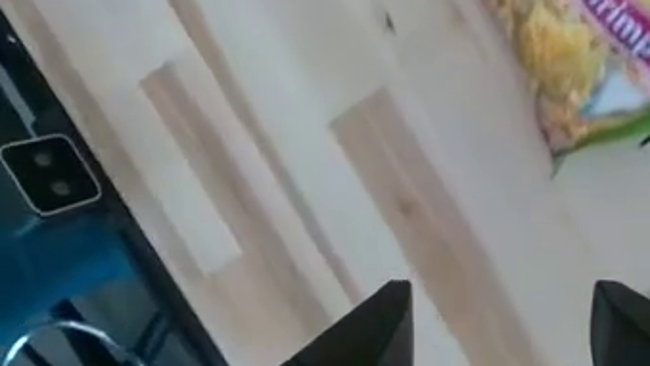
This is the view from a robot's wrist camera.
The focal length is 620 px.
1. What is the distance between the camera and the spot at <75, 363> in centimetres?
150.0
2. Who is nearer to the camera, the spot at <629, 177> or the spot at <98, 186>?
spot at <629, 177>
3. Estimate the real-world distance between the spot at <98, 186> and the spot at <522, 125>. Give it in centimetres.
24.3
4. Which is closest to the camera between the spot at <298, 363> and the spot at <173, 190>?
spot at <298, 363>
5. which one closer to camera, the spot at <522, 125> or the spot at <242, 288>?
spot at <522, 125>
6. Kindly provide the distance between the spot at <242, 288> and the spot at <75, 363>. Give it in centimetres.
127.7
